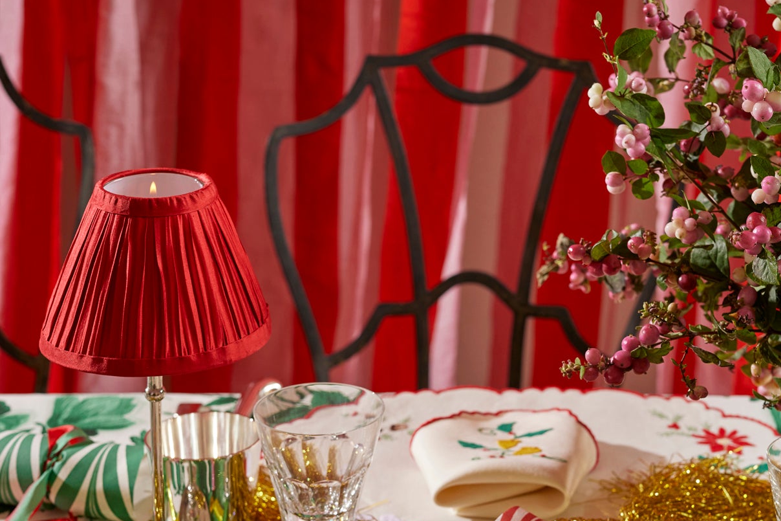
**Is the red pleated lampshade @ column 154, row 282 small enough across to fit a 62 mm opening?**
Nope

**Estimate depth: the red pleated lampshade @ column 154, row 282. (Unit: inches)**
About 45.1 in

